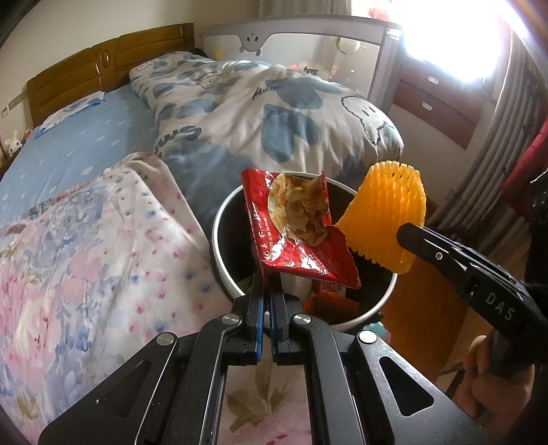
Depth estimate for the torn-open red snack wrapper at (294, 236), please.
~113 mm.
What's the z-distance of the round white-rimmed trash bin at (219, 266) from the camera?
~173 mm.
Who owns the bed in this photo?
I can't tell who owns the bed from the photo.
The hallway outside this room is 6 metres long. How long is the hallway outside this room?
6 metres
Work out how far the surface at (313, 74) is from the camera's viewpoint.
~760 mm.
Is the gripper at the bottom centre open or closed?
It looks closed, with its dark bars coming together at the tips.
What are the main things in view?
Bed, patterned bedding, round bin, red wrapper, textured orange-yellow object, hand
